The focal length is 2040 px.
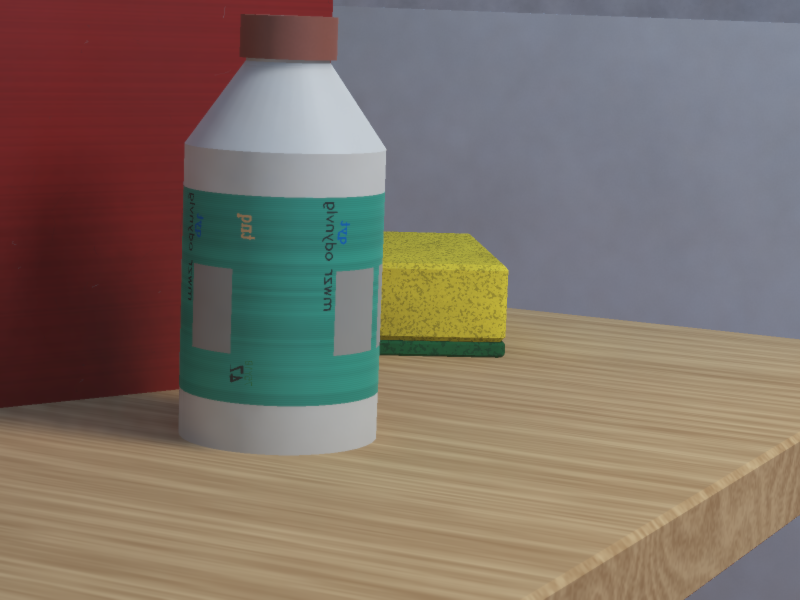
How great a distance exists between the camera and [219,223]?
608 mm

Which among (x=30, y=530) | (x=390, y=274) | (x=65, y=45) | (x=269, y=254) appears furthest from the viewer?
(x=390, y=274)

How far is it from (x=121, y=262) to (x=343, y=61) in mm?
564

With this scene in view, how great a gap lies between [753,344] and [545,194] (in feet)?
1.130

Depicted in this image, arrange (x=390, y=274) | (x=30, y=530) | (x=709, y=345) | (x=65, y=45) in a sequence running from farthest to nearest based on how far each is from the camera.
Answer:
(x=709, y=345) > (x=390, y=274) > (x=65, y=45) > (x=30, y=530)

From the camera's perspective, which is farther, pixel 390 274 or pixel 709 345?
pixel 709 345

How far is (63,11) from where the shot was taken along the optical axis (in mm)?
662

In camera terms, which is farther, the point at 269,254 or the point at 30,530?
the point at 269,254

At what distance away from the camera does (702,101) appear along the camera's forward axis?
1.134m

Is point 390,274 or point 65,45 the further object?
point 390,274

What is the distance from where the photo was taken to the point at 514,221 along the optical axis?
3.918ft

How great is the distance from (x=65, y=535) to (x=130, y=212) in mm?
196

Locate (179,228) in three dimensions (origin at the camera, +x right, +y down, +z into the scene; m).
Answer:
(-0.076, -0.025, 0.701)

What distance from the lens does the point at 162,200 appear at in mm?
695

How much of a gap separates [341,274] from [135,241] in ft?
0.355

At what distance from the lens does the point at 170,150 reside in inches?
27.34

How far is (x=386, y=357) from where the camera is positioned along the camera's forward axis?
790 millimetres

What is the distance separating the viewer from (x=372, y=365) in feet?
2.063

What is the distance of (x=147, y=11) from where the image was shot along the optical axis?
26.82 inches

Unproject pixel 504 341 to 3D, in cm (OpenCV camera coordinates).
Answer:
(4.3, 1.7, 83.8)

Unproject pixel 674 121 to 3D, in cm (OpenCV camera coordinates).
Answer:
(15.4, -10.0, 114.3)

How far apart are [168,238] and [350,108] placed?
0.109 meters

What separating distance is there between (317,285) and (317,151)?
0.131 ft
